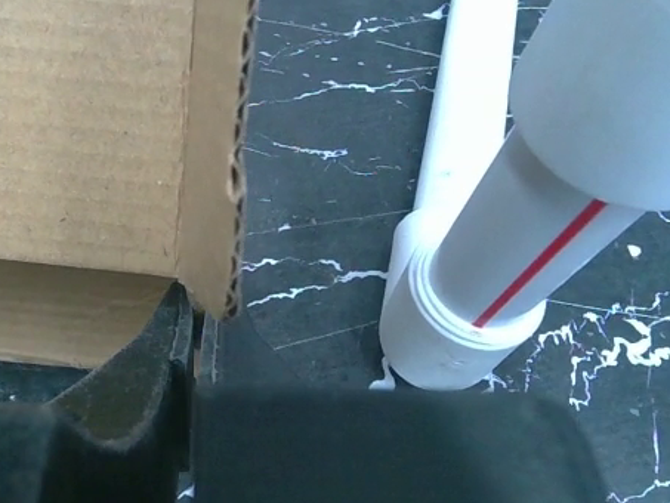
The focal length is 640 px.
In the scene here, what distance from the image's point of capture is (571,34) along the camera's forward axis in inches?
3.31

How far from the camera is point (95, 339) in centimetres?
15.3

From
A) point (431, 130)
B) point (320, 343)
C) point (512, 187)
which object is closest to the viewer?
point (512, 187)

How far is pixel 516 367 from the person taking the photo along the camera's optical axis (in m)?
0.208

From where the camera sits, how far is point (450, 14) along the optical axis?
0.849 feet

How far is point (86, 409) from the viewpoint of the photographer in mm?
72

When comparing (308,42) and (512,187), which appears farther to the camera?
(308,42)

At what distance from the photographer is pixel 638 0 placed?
0.073 metres

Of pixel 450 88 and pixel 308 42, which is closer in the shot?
pixel 450 88

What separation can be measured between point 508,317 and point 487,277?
0.064 feet

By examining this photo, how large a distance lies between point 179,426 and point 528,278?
0.075m

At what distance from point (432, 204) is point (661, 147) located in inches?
4.58

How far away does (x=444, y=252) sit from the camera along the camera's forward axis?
0.149 meters

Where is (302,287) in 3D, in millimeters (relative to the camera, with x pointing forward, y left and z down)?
(208, 11, 11)

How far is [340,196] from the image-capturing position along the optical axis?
0.745ft

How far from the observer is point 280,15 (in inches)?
10.45

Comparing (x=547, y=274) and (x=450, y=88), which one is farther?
(x=450, y=88)

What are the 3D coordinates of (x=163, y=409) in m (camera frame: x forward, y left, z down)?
(0.075, 0.021, 0.019)

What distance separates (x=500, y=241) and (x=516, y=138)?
0.94 inches

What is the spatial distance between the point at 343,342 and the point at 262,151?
76 millimetres

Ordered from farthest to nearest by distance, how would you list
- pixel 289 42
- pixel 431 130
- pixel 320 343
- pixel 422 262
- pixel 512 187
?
pixel 289 42, pixel 431 130, pixel 320 343, pixel 422 262, pixel 512 187

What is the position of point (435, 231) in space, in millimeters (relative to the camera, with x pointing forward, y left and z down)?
(174, -26, -5)
